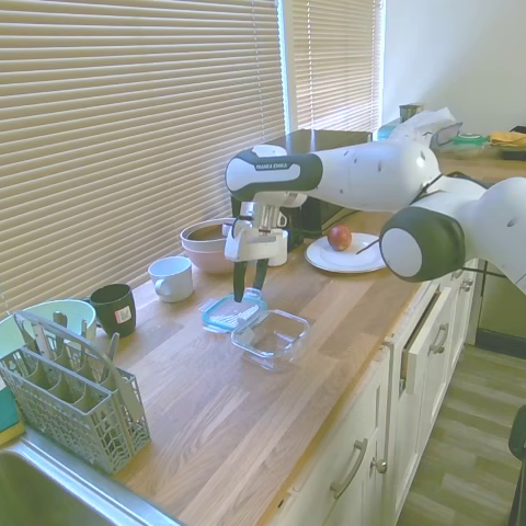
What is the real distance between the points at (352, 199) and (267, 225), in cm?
30.5
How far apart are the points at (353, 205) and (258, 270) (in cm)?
40.2
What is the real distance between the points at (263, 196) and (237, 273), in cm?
20.3
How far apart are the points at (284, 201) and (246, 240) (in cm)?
12.7
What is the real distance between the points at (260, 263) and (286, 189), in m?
0.336
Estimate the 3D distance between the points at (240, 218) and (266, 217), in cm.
6.4
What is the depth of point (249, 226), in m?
0.932
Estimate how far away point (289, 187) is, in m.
0.734
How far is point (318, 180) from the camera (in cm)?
69.8
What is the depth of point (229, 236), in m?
0.913
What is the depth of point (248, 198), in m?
0.831
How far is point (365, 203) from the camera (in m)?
0.690
